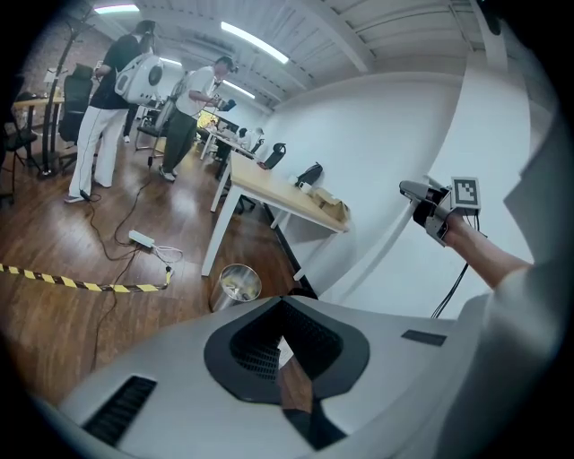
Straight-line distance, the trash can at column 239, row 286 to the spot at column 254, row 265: 0.36 m.
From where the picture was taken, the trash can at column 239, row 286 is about 0.88 m away.
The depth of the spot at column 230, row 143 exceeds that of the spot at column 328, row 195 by 1.05 m.
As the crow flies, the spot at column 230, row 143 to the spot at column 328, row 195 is 2.08 m.
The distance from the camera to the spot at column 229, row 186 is 2.10 m.
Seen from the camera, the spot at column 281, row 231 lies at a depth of 1.92 m.
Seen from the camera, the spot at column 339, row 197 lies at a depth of 1.27 m.
